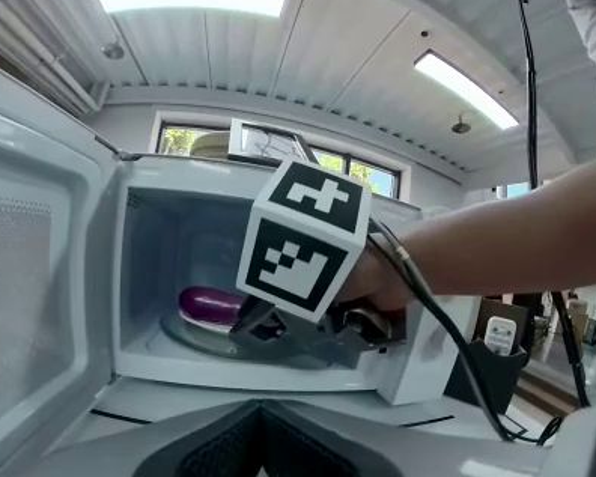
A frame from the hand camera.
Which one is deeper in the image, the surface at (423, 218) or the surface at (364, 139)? The surface at (364, 139)
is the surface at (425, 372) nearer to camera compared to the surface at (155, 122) Yes
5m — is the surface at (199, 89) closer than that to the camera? Yes
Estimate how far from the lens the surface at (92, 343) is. 0.14m
